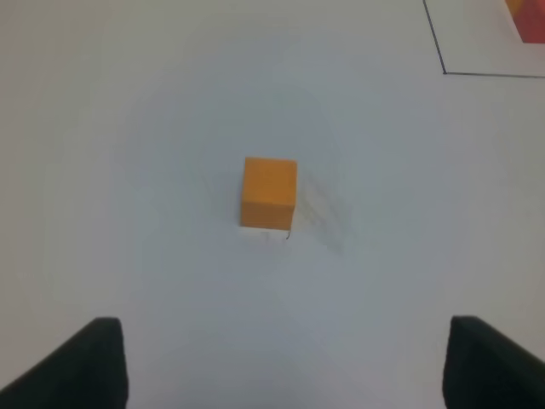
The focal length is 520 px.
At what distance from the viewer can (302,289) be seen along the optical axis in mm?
375

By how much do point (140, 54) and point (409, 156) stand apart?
0.266m

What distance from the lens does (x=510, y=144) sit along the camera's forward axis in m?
0.453

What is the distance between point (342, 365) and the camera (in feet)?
1.142

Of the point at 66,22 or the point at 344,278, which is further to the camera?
the point at 66,22

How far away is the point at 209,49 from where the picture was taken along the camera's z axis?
19.71 inches

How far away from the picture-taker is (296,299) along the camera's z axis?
370 mm

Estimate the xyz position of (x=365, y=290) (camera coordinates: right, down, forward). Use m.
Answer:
(0.068, 0.064, 0.376)

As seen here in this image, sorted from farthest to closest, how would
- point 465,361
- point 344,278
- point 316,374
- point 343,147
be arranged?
point 343,147 → point 344,278 → point 316,374 → point 465,361

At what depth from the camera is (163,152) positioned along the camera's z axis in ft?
1.423

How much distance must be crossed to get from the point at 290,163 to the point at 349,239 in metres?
0.078

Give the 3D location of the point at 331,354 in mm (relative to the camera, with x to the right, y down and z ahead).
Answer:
(41, 103, 351)

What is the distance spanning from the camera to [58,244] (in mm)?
385

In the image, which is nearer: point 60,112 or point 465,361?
point 465,361

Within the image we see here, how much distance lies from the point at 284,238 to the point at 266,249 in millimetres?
17

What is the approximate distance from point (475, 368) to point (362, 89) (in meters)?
0.402

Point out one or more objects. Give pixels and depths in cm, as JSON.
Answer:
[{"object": "loose orange cube", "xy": [268, 192], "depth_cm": 35.9}]

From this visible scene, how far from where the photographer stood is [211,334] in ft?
1.163
